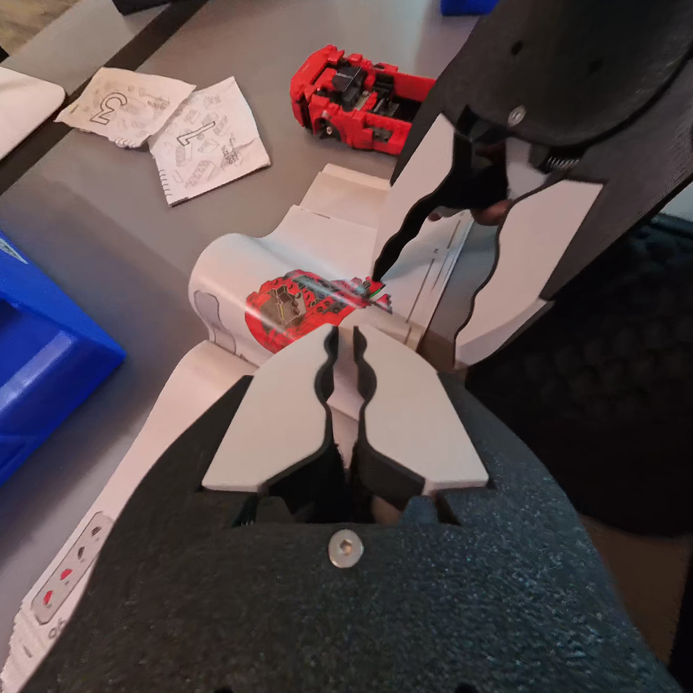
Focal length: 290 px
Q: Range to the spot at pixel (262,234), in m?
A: 0.228
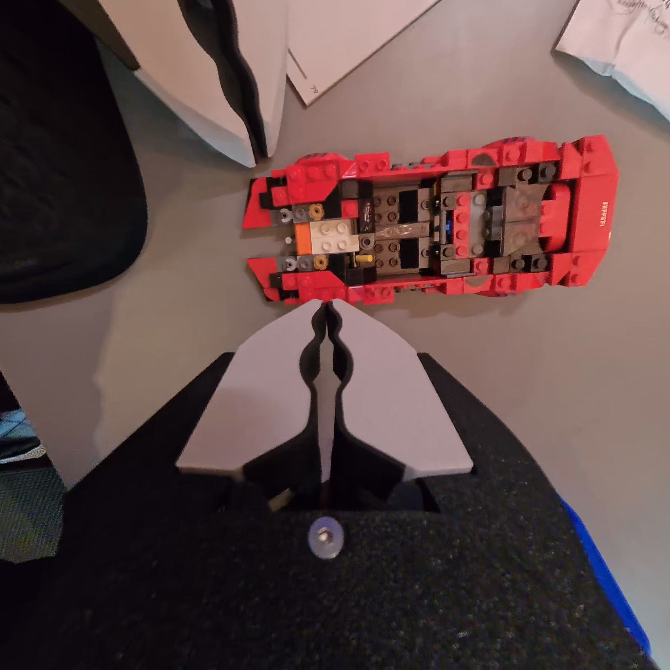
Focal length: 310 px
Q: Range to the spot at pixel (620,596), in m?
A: 0.134
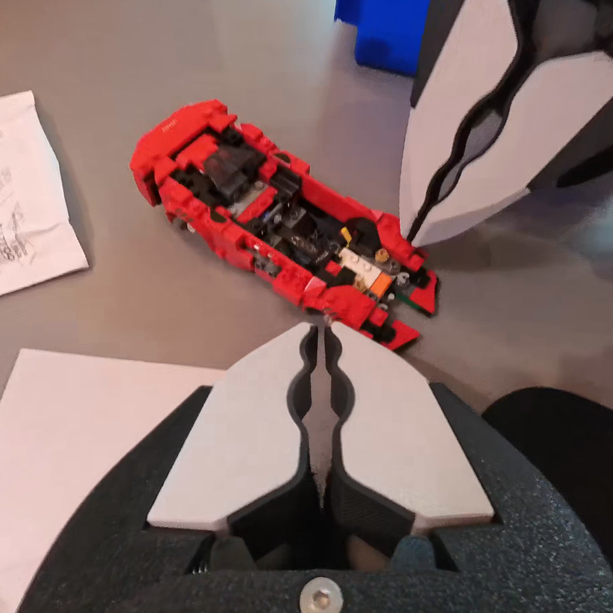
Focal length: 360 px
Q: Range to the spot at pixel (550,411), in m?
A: 0.162
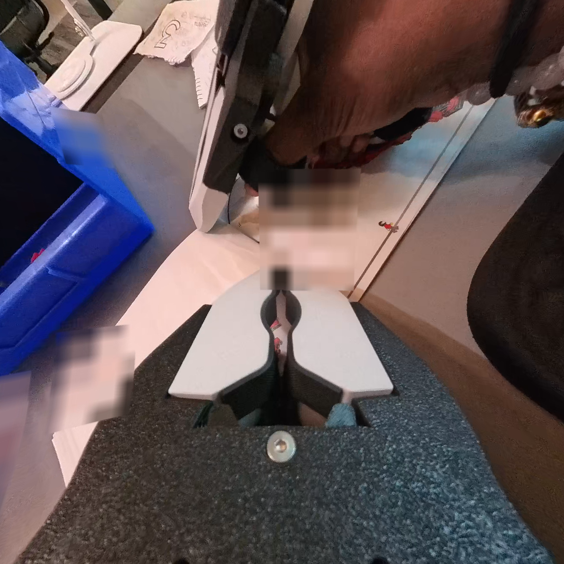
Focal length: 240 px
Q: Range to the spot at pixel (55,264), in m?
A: 0.155
